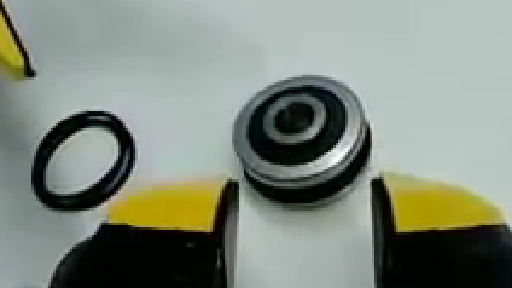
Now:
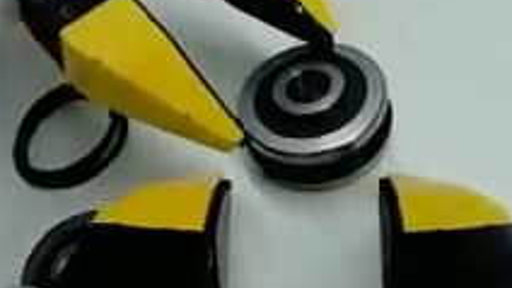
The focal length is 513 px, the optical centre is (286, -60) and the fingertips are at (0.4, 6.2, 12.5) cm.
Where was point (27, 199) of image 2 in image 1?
[47, 221]
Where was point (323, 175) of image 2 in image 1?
[310, 196]
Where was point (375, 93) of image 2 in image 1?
[354, 121]
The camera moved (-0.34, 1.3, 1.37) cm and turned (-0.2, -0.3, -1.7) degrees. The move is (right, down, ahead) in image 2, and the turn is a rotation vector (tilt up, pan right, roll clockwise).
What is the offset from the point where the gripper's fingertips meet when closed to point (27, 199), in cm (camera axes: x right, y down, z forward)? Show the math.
Match in image 1: (47, 221)
Lens distortion: too large to triangulate
Depth ≈ 13.6 cm
Right of the camera ≈ -8.4 cm
Down from the camera ≈ 8.4 cm
Offset = (right, down, depth) − fingertips = (-8.4, 8.4, 13.6) − (0.4, 6.2, 12.5) = (-8.8, 2.2, 1.1) cm
Between the fingers? no
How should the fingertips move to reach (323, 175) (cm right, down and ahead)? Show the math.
Match in image 1: (310, 196)
Lens distortion: too large to triangulate
Depth ≈ 12.3 cm
Right of the camera ≈ 1.0 cm
Down from the camera ≈ 6.1 cm
Offset = (right, down, depth) − fingertips = (1.0, 6.1, 12.3) − (0.4, 6.2, 12.5) = (0.6, -0.1, -0.2) cm
Between the fingers? yes
